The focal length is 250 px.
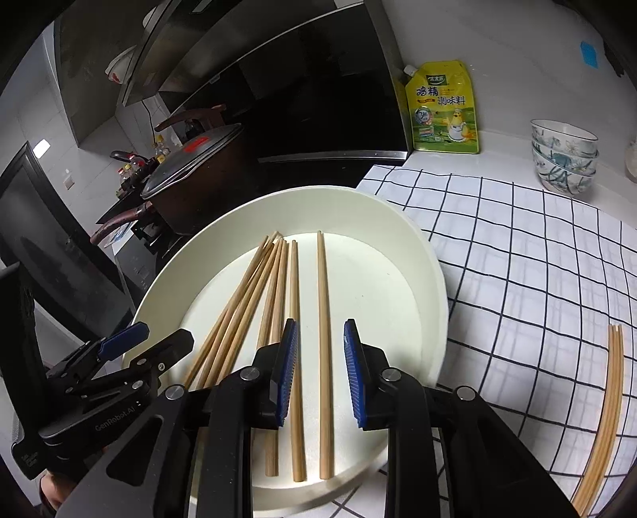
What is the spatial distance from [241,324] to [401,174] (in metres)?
0.293

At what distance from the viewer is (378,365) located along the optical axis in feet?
0.281

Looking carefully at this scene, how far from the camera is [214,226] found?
26.8 centimetres

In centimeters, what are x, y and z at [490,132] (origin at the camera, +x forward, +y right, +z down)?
(30.3, 30.4, -24.9)

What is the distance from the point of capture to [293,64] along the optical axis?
0.339 meters

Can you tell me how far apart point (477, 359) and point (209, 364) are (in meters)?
0.232

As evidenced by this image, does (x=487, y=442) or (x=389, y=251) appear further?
(x=389, y=251)

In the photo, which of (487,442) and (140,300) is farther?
(140,300)

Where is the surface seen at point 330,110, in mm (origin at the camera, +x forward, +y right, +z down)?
(396, 20, -308)

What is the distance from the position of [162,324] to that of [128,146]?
2.143 meters

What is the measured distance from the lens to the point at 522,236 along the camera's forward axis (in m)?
0.201

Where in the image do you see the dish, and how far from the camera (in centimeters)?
(430, 286), 13.9 centimeters

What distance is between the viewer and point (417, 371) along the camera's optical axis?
5.77 inches

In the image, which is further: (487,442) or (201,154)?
(201,154)

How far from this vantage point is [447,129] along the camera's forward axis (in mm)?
330

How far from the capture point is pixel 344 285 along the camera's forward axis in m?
0.217

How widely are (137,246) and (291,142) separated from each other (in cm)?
56.3

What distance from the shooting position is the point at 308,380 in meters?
0.170

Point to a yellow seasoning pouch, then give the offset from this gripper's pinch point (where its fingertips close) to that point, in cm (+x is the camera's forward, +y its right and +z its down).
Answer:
(441,107), offset (18.6, 21.0, -32.2)
